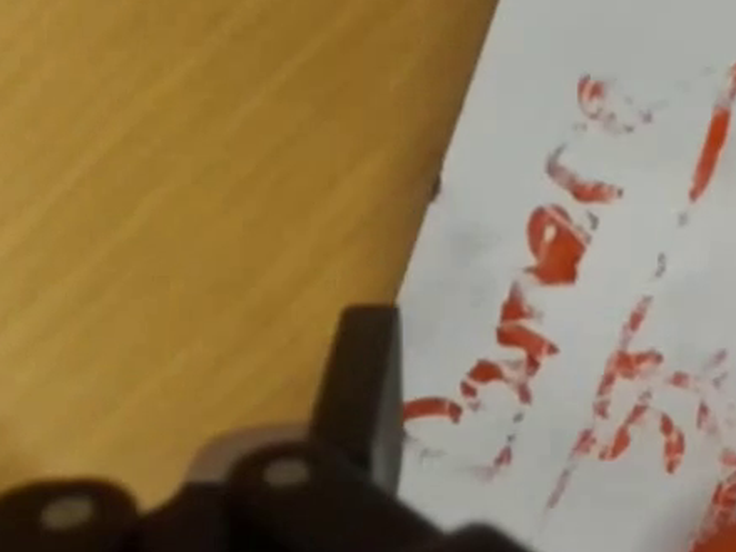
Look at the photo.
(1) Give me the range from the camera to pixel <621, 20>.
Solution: 16.6 cm.
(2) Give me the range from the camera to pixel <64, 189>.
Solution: 18.1 cm.
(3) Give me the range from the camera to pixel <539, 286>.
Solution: 17.8 cm.
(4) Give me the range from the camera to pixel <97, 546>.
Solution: 10.8 cm.
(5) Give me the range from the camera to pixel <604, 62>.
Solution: 16.8 cm.
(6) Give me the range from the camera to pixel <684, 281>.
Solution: 17.6 cm.
